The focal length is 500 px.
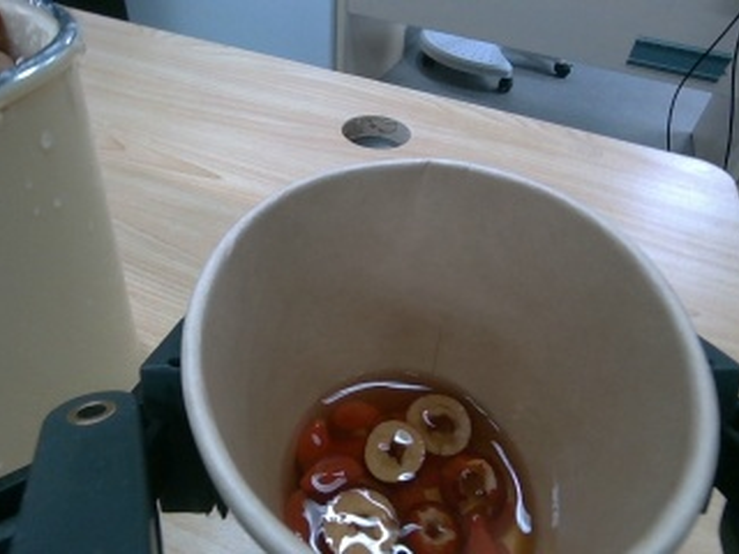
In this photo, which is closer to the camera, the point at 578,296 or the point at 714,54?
the point at 578,296

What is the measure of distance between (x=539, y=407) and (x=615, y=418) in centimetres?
2.5

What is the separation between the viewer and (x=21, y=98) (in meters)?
0.10

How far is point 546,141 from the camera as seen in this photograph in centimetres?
37.2

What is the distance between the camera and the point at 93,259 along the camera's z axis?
0.14 metres

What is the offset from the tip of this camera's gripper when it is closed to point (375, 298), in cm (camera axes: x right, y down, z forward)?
(-0.8, -0.1, 0.5)

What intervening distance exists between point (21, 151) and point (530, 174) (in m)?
0.30

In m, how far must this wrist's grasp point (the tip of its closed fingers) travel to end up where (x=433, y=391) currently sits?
0.03

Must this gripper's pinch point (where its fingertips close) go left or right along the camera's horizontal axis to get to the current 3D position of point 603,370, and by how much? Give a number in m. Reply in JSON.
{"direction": "right", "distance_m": 0.031}

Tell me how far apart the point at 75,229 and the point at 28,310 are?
2.3 cm

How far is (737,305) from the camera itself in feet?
0.85

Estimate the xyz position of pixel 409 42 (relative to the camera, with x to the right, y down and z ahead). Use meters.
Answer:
(0.163, -0.946, 2.016)

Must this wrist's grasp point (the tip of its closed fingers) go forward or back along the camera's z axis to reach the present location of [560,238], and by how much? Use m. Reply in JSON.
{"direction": "back", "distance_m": 0.020}

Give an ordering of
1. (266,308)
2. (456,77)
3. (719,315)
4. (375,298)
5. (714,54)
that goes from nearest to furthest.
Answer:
(266,308)
(375,298)
(719,315)
(714,54)
(456,77)

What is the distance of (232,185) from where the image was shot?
301 millimetres

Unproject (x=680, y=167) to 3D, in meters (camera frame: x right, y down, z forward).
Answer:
(0.226, -0.080, 0.360)

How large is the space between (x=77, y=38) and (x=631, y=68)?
139.7cm

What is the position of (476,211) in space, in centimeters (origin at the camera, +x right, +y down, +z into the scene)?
(2.1, -1.3, 10.0)

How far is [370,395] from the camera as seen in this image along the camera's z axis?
0.13 m

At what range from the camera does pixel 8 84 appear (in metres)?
0.10

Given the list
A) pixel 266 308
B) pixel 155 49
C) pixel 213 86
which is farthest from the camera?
pixel 155 49

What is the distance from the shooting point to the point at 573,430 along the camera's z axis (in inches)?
3.69

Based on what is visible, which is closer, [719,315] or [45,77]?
[45,77]

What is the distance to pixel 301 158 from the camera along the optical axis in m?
0.33

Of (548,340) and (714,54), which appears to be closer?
(548,340)

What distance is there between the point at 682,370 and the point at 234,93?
0.39m

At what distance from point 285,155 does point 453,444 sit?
0.843 ft
